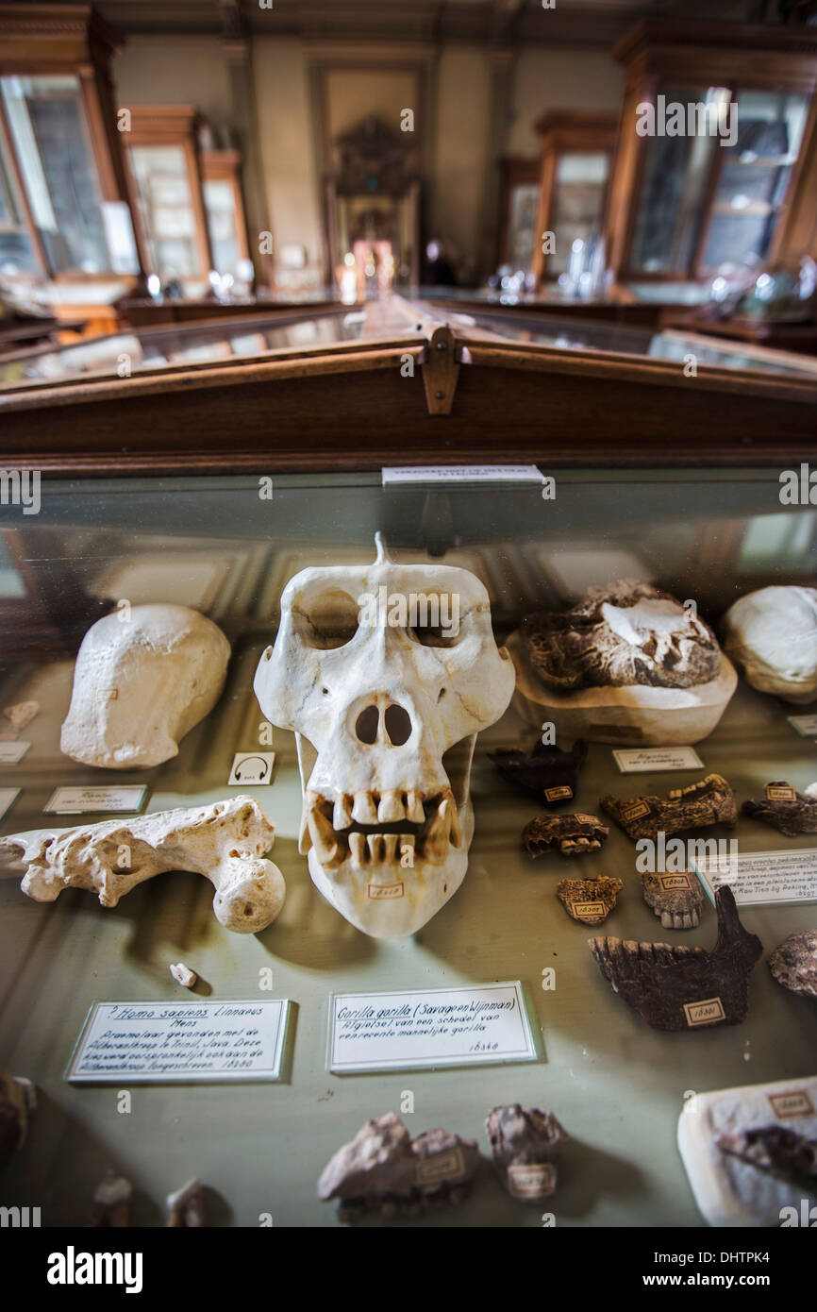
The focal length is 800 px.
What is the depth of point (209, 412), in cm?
62.8
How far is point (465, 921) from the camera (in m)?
0.57
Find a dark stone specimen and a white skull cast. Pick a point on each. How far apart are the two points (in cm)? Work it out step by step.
Dark stone specimen: pixel (622, 642), depth ≈ 69.3 cm
White skull cast: pixel (384, 729), depth ≈ 51.0 cm
Gap in the image plane ≈ 20.8 cm
Depth gap = 69.3 - 51.0 = 18.3 cm
Total distance = √(gap in the image plane² + depth gap²) = √(20.8² + 18.3²) = 27.7 cm
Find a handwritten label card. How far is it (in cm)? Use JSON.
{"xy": [178, 1043], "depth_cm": 49.8}
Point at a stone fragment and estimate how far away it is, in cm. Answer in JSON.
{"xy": [685, 974], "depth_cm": 53.3}
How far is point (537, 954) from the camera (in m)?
0.55
